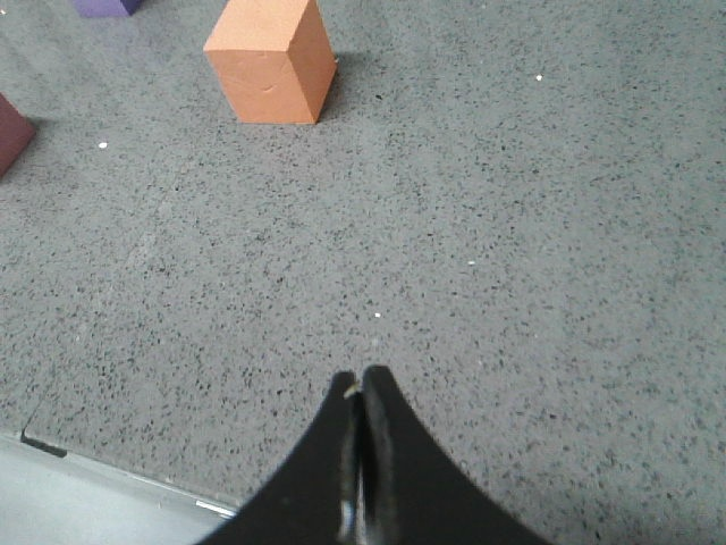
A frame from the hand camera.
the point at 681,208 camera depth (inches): 11.6
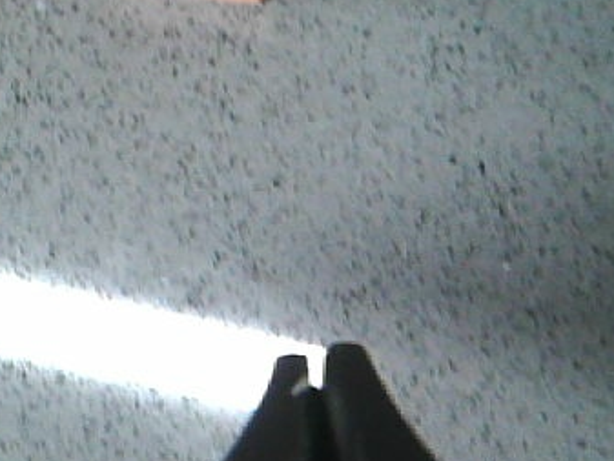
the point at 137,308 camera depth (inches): 11.4
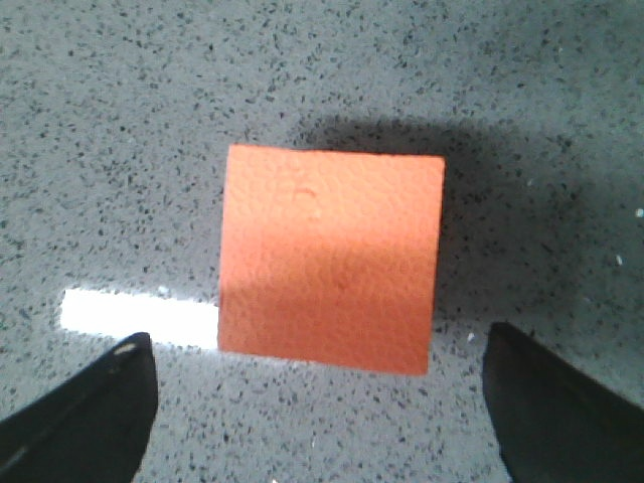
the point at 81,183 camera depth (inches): 8.2
